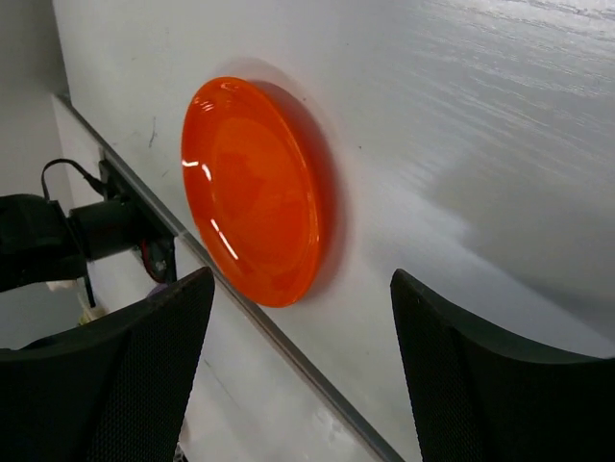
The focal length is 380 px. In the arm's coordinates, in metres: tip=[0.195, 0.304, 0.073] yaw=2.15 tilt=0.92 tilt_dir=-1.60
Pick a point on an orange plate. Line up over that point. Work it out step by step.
Orange plate: pixel (248, 177)
Where the gripper would land: (393, 235)
Error right in the image ≈ -0.111 m
Error up in the image ≈ 0.009 m
Image right, in the arm's axes = (cos(yaw), sin(yaw)) = (cos(2.15), sin(2.15)) = (-0.547, 0.837)
Image up, in the arm's axes = (-sin(yaw), cos(yaw)) = (-0.837, -0.547)
Move = error right × image right + error up × image up = -0.111 × (-0.547, 0.837) + 0.009 × (-0.837, -0.547) = (0.053, -0.098) m
Target = tip + move = (0.195, 0.304) + (0.053, -0.098) = (0.248, 0.206) m
Distance to move = √(0.053² + (-0.098)²) = 0.111 m
Lined up already (within 0.02 m)? 0.111 ≥ 0.02, so no
